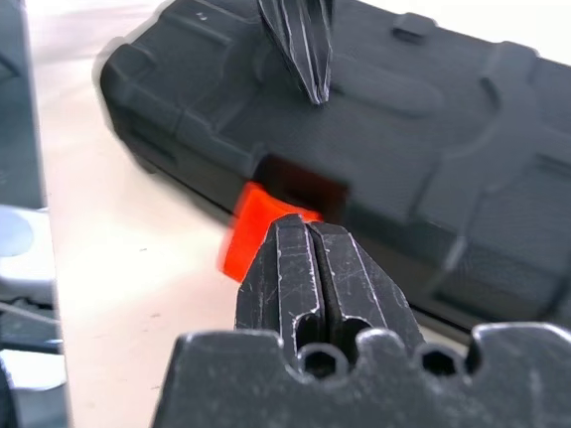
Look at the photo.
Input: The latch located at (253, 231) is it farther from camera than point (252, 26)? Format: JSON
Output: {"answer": false}
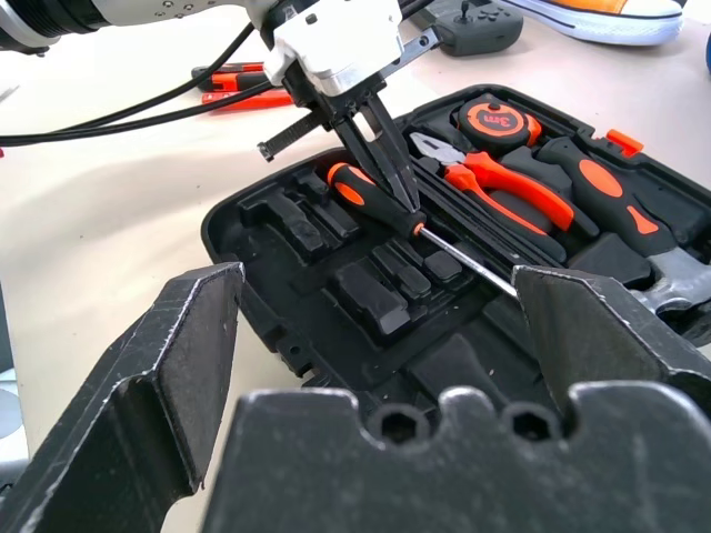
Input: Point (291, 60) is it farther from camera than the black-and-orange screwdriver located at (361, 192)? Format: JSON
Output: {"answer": false}
